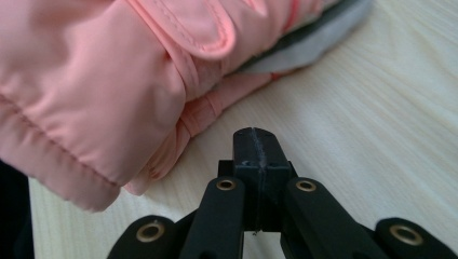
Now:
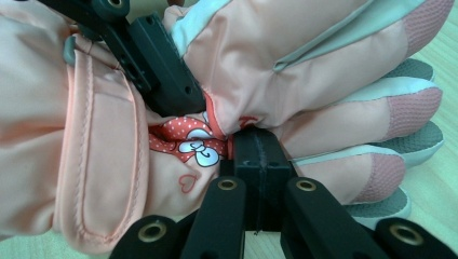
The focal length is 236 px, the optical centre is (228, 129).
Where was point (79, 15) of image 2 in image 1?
moved
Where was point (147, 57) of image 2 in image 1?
moved
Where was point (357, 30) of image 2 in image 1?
out of view
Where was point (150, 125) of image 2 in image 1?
moved
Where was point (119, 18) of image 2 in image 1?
moved
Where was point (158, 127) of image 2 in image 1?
moved
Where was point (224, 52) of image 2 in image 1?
out of view
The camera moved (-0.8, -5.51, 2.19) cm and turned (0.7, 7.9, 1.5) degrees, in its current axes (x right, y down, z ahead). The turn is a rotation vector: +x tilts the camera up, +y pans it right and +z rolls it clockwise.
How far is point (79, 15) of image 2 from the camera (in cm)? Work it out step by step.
In image 1: it moved, so can't triangulate
Depth ≈ 7.6 cm
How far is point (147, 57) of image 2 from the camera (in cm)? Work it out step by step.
In image 1: it moved, so can't triangulate
Depth ≈ 8.9 cm
